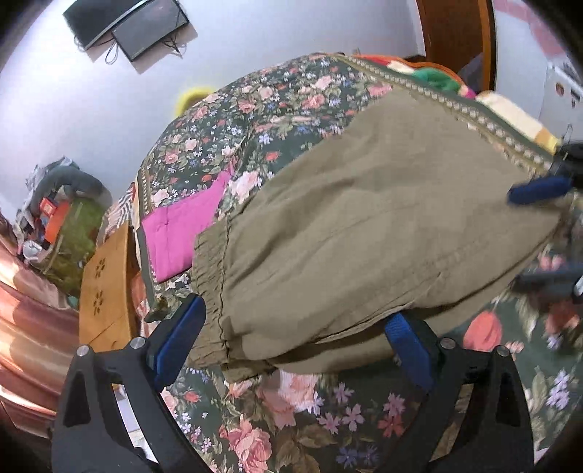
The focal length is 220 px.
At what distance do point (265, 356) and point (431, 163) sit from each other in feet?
0.767

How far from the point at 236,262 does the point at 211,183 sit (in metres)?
0.381

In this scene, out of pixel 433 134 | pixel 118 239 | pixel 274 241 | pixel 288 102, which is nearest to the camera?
pixel 274 241

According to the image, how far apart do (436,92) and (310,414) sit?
0.492 m

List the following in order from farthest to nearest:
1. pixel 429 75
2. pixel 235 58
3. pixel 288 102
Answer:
pixel 235 58
pixel 288 102
pixel 429 75

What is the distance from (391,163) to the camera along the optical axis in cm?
19.4

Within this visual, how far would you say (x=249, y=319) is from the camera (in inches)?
4.78

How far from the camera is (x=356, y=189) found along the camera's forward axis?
17.8cm

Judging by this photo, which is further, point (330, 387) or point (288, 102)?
point (288, 102)

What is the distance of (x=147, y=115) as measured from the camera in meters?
1.027

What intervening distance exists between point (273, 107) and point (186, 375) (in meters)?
0.606

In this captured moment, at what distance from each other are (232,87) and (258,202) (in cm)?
59.4

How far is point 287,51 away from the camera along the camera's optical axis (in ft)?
3.695

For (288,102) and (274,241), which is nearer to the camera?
(274,241)

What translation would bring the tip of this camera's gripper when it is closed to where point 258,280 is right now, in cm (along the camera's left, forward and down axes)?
(2.2, 1.4, -0.5)

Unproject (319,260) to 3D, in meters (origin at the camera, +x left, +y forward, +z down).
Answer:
(-0.016, 0.125, 0.014)

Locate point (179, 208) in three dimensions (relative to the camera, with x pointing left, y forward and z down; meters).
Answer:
(0.240, 0.435, -0.058)

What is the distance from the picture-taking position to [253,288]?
0.457 ft

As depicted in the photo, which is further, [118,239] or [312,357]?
[118,239]

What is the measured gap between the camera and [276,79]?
52.1 centimetres

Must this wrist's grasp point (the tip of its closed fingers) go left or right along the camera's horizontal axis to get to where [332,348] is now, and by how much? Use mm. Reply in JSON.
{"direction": "right", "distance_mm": 24}

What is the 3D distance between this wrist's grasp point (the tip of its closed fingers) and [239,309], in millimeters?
34

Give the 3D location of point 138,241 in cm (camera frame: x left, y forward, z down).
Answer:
(35.8, 43.3, 1.5)

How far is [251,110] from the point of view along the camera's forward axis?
0.552 m

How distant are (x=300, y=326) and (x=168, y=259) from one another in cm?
35.1

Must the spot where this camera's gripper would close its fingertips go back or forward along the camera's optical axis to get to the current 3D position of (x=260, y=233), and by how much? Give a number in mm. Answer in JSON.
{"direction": "forward", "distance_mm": 40}

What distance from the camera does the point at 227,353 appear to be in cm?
13.0
